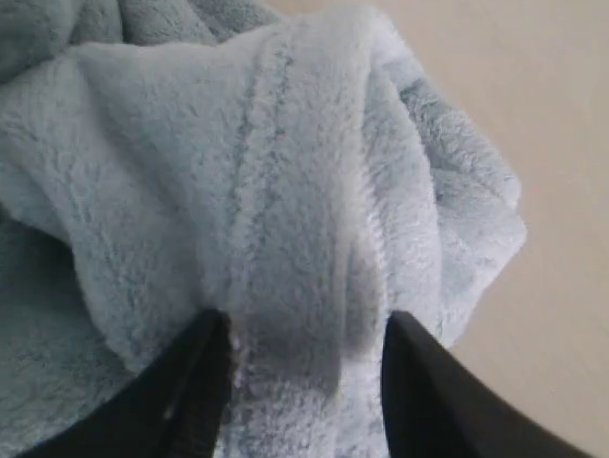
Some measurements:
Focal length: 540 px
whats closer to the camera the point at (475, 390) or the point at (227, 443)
the point at (475, 390)
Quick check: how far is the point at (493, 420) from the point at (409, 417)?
23mm
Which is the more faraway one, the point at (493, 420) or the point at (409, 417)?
the point at (409, 417)
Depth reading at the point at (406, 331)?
104mm
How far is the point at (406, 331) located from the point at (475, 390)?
21mm
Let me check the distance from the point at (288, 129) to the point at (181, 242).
33mm
